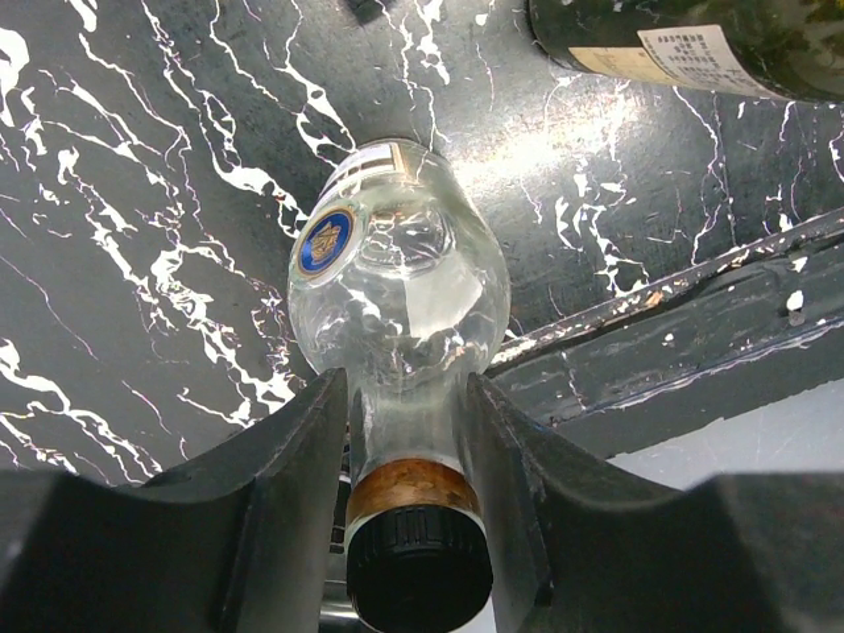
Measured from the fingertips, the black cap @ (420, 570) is 2.2 inches away.
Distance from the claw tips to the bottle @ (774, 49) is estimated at 4.8 inches.
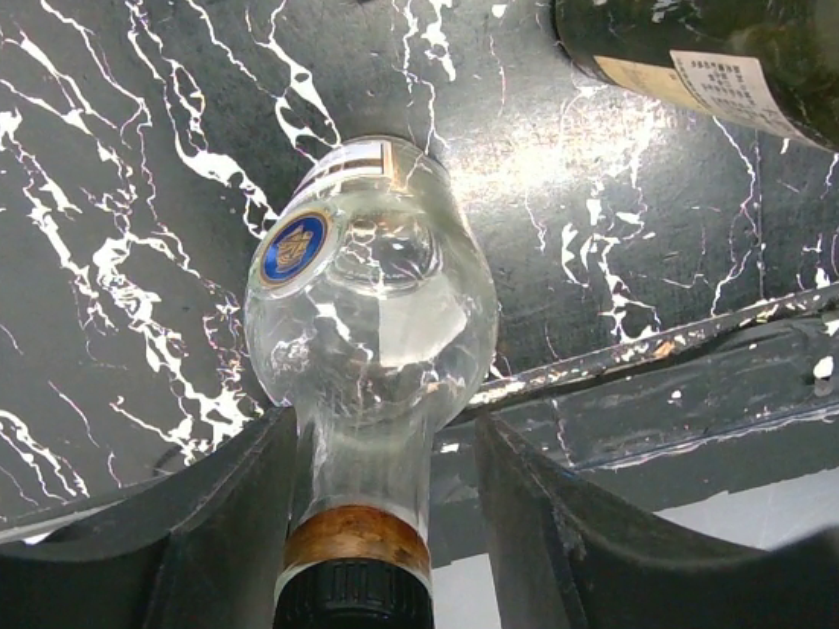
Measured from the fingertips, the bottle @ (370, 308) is 1.4 inches away.
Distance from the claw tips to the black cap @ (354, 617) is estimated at 1.9 inches.
